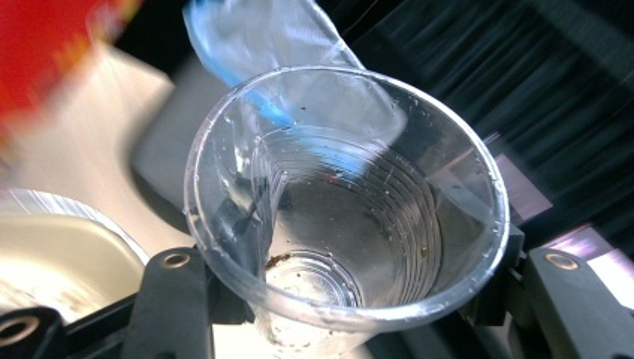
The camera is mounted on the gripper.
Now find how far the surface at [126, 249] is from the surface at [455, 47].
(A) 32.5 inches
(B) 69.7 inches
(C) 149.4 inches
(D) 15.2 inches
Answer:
B
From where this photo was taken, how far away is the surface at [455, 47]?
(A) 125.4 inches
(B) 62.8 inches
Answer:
B
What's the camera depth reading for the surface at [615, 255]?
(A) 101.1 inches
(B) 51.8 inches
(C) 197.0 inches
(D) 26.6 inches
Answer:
B
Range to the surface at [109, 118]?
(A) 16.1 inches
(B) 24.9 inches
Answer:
A
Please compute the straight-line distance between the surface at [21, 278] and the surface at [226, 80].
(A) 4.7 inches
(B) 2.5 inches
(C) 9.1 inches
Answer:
C
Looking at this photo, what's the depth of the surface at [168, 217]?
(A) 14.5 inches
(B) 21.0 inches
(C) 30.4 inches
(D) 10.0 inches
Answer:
A
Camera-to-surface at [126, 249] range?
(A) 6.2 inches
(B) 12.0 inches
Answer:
A
